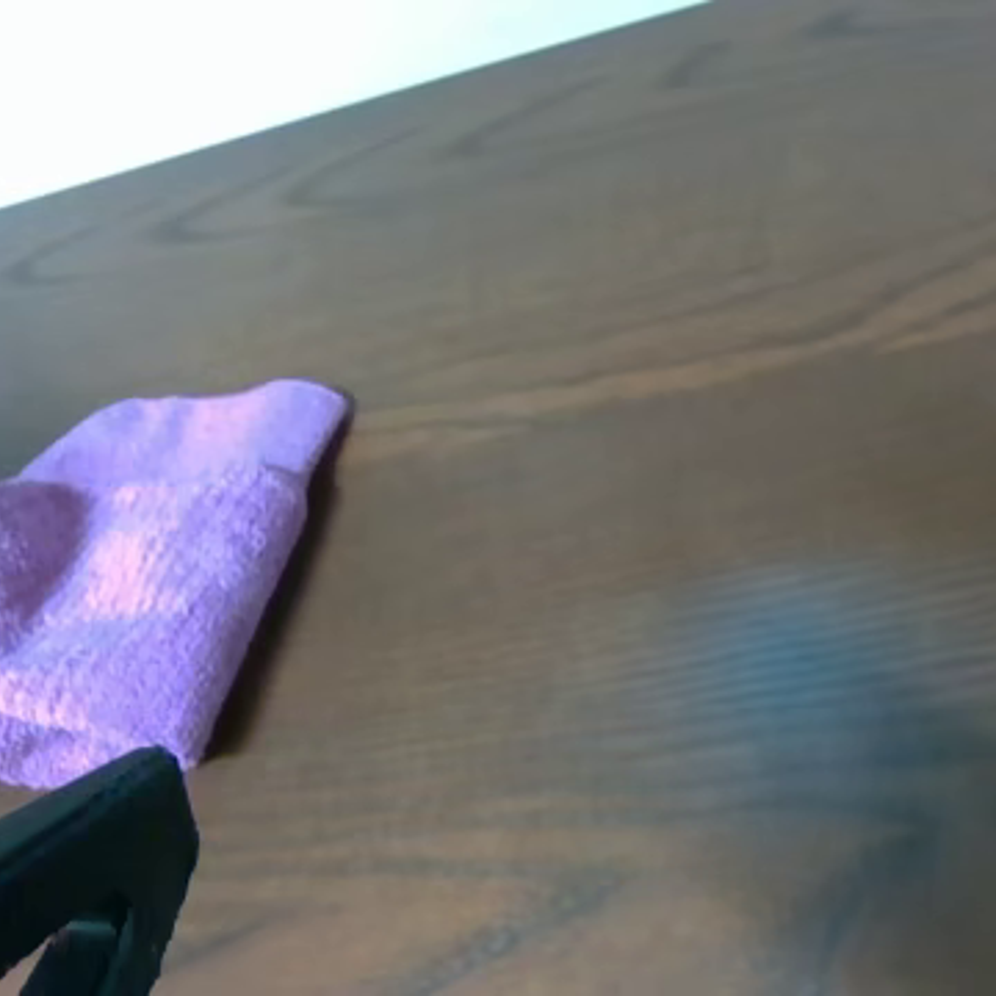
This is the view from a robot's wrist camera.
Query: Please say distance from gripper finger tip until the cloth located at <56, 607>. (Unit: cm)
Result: Around 30.6 cm, I'd say.
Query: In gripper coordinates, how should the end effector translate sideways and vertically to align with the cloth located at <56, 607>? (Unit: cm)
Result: You'd move 20.3 cm left and 10.1 cm down.
